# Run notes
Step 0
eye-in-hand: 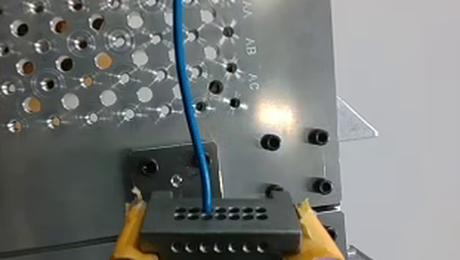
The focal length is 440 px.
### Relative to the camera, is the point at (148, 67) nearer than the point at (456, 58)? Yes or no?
Yes

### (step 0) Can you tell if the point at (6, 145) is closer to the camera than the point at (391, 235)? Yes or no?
Yes

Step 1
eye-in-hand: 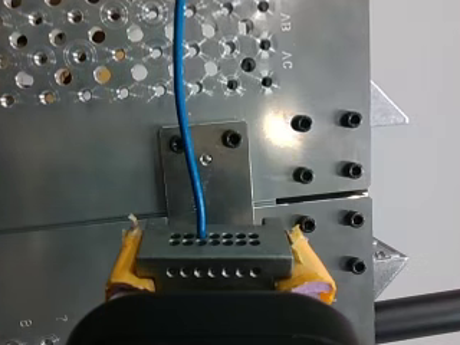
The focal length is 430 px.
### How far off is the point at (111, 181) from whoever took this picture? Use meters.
0.239 metres

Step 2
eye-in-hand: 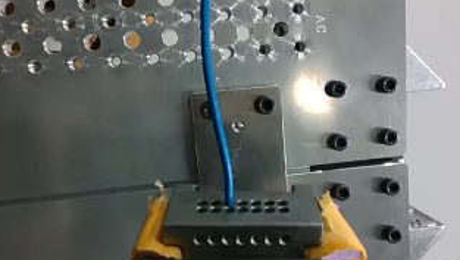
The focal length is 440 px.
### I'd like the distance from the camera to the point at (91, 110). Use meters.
0.237 metres

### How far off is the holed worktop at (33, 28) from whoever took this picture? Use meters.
0.229 metres

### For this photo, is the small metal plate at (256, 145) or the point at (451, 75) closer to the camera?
The small metal plate at (256, 145)

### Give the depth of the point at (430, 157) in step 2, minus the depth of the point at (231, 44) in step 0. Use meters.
0.044 metres

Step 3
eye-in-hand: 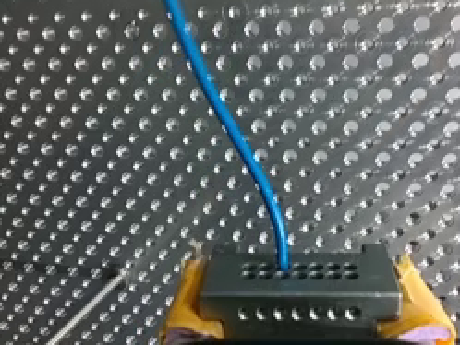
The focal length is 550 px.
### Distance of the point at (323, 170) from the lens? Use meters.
0.356 metres

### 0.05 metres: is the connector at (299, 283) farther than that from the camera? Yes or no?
Yes

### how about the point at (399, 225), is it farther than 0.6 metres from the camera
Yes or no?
No

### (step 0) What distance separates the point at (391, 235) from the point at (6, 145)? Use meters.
0.260 metres

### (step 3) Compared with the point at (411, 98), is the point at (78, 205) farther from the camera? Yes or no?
Yes

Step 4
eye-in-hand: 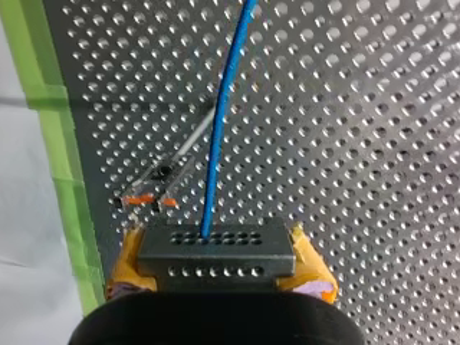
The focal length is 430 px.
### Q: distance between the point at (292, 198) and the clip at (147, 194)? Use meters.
0.188 metres

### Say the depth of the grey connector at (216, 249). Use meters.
0.114 metres

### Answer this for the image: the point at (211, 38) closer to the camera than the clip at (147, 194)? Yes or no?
No

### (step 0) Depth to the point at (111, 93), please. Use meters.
0.243 metres

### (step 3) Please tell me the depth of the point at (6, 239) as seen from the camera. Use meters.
0.462 metres

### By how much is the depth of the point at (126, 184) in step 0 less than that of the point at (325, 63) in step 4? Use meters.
0.103 metres

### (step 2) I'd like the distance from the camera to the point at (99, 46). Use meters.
0.237 metres

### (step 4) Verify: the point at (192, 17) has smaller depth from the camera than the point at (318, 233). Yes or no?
Yes

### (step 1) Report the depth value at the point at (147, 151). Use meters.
0.240 metres

